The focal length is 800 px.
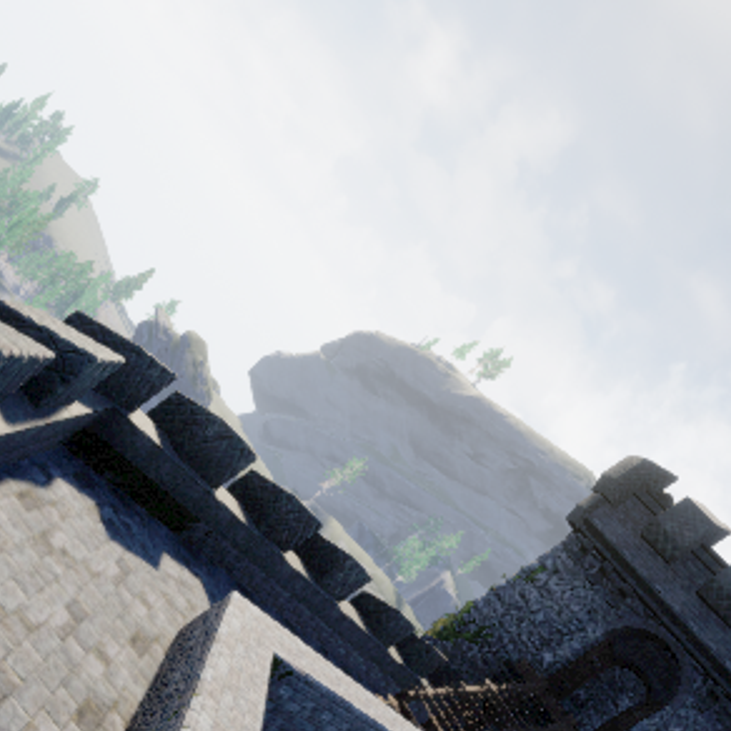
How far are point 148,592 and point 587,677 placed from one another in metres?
19.1

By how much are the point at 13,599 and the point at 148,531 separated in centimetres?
549

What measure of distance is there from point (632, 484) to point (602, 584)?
3515 millimetres

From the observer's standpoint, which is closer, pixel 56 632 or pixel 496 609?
pixel 56 632

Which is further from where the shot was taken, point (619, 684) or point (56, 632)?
point (619, 684)

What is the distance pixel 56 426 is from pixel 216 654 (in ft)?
11.1

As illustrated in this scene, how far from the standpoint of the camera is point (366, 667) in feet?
69.2

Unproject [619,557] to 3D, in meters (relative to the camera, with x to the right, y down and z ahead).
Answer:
(8.20, 6.42, 26.42)

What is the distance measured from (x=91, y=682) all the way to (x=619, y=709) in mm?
29174

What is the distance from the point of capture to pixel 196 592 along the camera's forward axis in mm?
13131

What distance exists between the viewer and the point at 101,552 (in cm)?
1049

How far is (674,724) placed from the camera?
2321cm

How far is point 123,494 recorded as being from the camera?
43.2 feet

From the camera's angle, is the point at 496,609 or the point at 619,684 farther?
the point at 619,684

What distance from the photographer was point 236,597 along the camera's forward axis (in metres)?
11.0

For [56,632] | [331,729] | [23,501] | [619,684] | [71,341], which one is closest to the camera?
[56,632]

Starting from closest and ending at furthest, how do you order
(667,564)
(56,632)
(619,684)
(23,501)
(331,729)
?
(56,632), (23,501), (331,729), (667,564), (619,684)

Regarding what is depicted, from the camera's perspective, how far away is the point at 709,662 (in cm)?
2365

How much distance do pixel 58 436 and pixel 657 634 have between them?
20.8m

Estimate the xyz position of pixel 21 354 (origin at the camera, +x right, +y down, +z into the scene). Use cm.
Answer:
(-281, -7, 636)

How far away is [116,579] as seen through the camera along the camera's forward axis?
33.8 ft

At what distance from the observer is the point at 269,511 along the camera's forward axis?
52.6ft

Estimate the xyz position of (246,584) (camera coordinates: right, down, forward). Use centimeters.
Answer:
(-253, 470, 1633)
